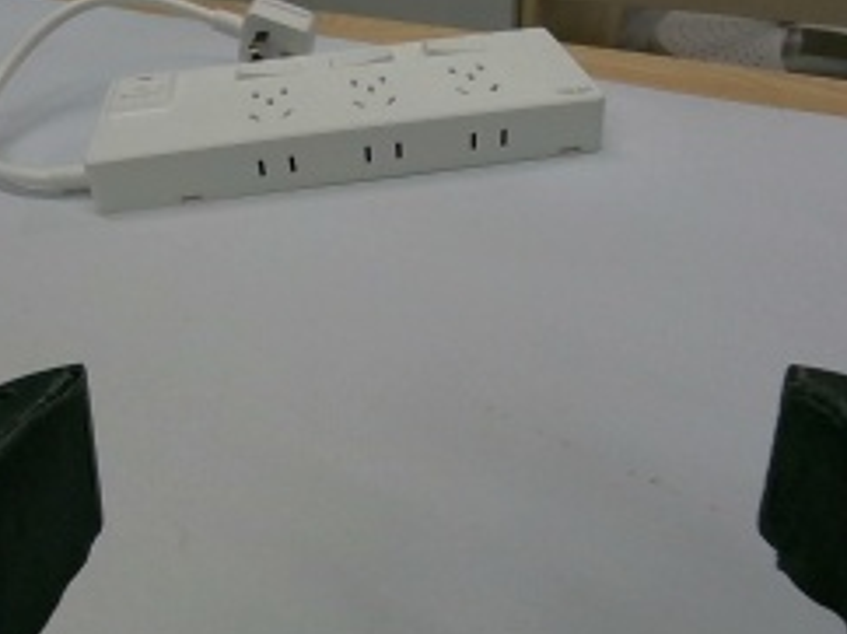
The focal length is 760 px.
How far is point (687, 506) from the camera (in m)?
0.182
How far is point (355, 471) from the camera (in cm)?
20.0
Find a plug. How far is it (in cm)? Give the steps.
Position in the image: (274, 36)
Opposite edges: (243, 29), (313, 29)
Span in the image = 313 - 243 = 70 px
Real span ~ 3.6 cm
Depth = focal length * real span / span in the image = 760 * 3.6 / 70 = 39.1 cm
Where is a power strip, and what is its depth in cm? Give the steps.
Position in the image: (470, 99)
Opposite edges: (90, 148), (597, 84)
Span in the image = sqrt((597 - 90)**2 + (148 - 84)**2) = 511 px
Real span ~ 21.0 cm
Depth = focal length * real span / span in the image = 760 * 21.0 / 511 = 31.2 cm
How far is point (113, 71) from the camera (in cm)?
44.5
